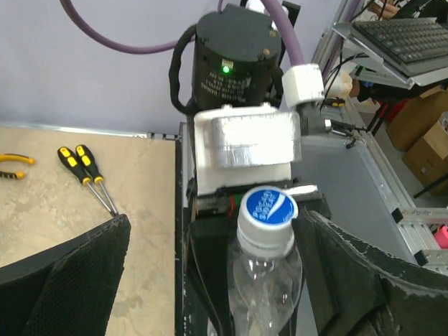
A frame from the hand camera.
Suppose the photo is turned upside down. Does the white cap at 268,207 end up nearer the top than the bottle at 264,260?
No.

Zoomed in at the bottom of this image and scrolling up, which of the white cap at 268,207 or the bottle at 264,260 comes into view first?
The bottle.

